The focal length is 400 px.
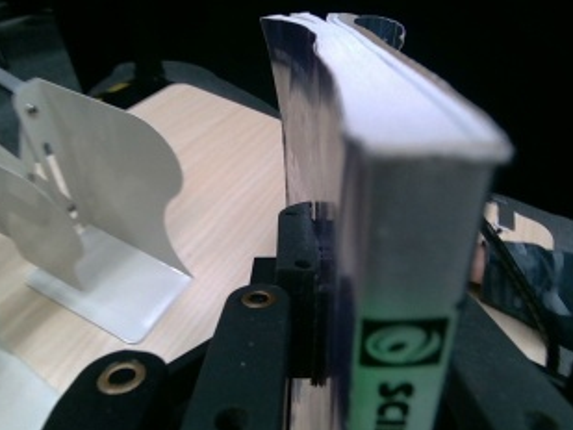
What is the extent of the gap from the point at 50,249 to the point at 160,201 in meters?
0.097

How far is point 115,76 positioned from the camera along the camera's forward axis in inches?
68.58

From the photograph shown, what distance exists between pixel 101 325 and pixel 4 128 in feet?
5.342

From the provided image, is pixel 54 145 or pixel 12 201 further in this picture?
pixel 54 145

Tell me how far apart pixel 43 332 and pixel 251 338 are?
36.1cm

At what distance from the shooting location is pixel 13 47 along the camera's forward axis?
206.8 cm

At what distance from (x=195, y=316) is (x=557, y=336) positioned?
1.112 feet

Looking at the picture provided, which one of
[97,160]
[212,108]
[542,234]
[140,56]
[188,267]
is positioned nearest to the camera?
[97,160]

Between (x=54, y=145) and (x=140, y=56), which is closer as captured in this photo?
(x=54, y=145)

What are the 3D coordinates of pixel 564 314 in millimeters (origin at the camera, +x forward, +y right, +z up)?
(361, 256, -91)

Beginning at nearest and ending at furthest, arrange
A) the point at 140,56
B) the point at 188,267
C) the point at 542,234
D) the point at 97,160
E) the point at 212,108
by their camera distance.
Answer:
1. the point at 97,160
2. the point at 188,267
3. the point at 542,234
4. the point at 212,108
5. the point at 140,56

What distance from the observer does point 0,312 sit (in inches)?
14.17

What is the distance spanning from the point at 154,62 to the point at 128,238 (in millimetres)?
1482

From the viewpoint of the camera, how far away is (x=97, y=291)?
0.382 meters

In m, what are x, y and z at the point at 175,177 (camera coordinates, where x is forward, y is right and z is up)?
(0.316, -0.087, 0.030)

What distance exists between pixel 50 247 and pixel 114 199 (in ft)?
0.230

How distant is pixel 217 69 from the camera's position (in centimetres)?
156.5

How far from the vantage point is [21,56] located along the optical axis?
6.596ft

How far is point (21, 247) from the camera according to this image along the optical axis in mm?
367

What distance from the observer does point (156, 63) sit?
169.2 cm

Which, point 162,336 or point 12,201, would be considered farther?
point 162,336

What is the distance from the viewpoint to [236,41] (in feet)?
4.667

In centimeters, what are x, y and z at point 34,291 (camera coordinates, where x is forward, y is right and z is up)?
(37.7, -23.5, -7.2)
